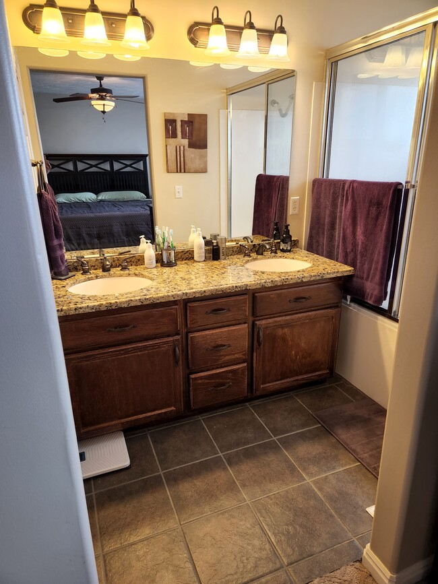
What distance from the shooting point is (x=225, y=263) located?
8.09 ft

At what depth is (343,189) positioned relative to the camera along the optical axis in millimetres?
2406

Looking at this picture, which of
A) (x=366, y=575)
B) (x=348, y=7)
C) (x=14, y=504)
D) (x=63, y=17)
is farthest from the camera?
(x=348, y=7)

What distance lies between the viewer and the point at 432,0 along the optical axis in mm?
2482

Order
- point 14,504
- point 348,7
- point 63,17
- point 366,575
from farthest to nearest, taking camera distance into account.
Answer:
point 348,7 > point 63,17 > point 366,575 > point 14,504

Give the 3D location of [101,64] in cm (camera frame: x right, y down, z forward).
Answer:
(-62, -120, 203)

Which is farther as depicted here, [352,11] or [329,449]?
[352,11]

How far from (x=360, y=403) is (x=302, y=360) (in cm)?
46

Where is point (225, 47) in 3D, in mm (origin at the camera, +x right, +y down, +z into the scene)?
(36, -1376, 2166)

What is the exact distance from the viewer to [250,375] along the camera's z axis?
2348 mm

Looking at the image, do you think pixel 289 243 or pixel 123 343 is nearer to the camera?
pixel 123 343

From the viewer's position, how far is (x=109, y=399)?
2.01m

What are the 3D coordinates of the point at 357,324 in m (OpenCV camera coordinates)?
(0.91, 0.21, 2.53)

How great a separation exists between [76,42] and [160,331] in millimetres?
1529

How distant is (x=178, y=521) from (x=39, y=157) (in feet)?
6.28

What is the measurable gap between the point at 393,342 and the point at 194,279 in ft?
4.05

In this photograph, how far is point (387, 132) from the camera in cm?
232

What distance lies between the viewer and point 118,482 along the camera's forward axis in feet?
6.14

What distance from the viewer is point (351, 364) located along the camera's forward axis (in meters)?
2.63

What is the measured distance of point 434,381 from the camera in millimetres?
1145

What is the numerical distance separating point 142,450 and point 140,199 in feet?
4.68

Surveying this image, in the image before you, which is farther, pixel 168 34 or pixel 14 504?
pixel 168 34

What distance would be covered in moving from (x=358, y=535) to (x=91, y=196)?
83.6 inches
